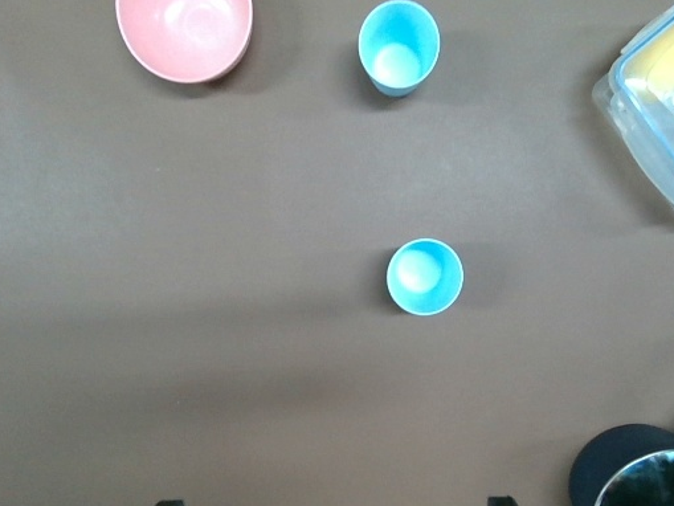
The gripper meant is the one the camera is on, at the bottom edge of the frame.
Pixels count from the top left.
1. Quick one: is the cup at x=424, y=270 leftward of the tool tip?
No
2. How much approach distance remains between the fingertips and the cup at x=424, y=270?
About 16.7 in
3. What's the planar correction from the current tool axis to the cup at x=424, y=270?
Right by 2.9 in and up by 2.6 in
